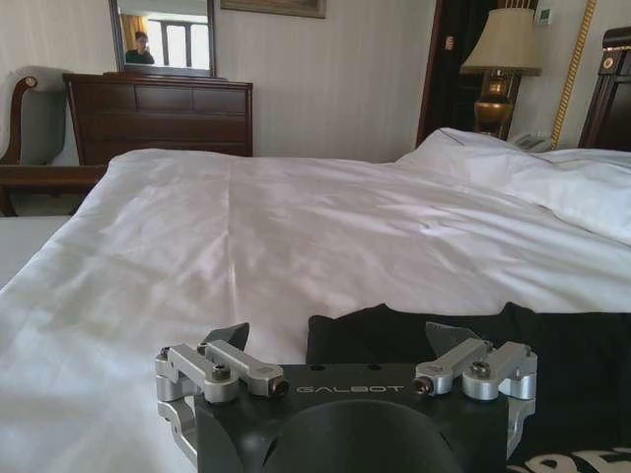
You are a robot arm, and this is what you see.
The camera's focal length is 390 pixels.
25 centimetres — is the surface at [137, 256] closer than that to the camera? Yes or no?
No
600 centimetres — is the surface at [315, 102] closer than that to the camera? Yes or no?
Yes
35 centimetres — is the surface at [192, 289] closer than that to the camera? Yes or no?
No
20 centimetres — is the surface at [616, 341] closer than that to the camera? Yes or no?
No
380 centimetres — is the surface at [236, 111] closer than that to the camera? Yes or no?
Yes
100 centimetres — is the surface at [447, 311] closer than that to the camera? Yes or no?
Yes
